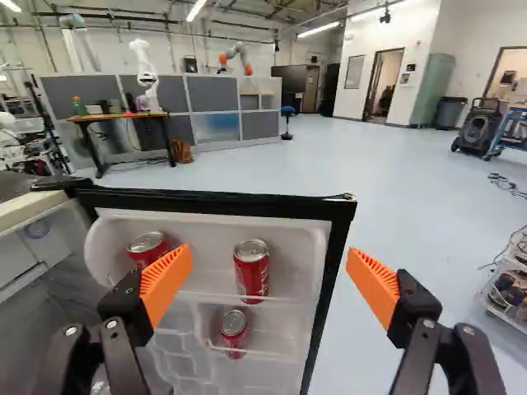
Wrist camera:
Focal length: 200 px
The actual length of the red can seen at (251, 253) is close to 3.7 inches.
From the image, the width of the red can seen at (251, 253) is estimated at 2.1 inches.
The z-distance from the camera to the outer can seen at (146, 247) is 12.4 inches.
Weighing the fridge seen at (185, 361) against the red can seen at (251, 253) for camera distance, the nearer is the red can.
